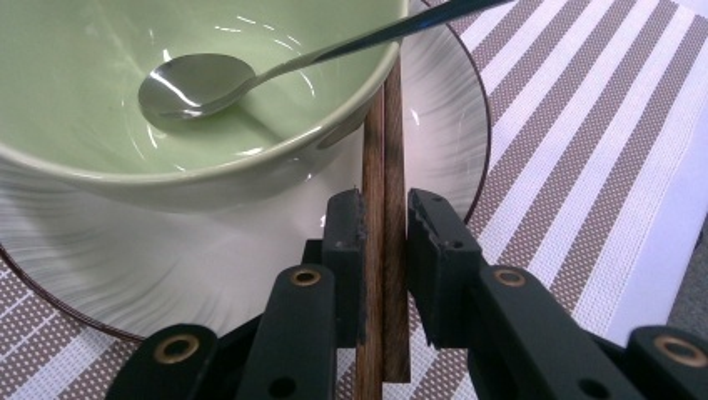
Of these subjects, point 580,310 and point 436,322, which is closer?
point 436,322

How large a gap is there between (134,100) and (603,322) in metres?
0.20

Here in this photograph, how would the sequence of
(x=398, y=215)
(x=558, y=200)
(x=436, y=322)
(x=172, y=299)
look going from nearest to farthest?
(x=436, y=322)
(x=398, y=215)
(x=172, y=299)
(x=558, y=200)

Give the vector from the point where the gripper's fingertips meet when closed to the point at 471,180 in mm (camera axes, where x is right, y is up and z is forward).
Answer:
(33, 13, 17)

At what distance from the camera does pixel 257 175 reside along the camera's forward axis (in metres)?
0.08

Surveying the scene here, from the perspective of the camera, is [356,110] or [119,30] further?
[119,30]

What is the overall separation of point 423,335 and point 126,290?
0.330 feet

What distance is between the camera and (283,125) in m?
0.14

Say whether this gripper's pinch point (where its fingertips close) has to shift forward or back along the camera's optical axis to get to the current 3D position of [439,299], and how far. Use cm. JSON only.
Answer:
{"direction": "back", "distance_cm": 4.1}

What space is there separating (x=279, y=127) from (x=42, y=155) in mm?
75

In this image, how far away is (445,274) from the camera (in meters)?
0.07

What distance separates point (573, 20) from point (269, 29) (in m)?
0.18

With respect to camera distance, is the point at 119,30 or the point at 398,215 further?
the point at 119,30

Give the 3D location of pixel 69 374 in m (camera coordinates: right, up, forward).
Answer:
(-0.093, -0.058, 0.119)

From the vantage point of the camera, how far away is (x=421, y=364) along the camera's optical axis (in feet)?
0.42

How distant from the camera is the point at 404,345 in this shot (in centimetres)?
7.9

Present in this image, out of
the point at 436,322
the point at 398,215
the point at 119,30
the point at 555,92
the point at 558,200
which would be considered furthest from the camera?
the point at 555,92

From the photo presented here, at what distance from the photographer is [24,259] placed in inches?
4.03

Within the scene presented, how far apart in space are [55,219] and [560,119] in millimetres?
217

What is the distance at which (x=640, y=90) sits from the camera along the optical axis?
19.5 cm

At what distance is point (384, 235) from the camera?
0.301ft

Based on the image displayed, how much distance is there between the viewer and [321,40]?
0.14 m

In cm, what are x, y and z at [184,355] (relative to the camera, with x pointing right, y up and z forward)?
(-2.5, -2.3, 5.3)

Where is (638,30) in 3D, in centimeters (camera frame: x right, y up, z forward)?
(17.1, 10.1, 21.6)

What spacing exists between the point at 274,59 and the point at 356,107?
8.9 centimetres

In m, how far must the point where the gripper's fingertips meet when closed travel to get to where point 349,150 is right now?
0.05

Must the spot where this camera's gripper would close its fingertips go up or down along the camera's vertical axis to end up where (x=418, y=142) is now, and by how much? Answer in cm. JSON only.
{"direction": "up", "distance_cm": 3.1}
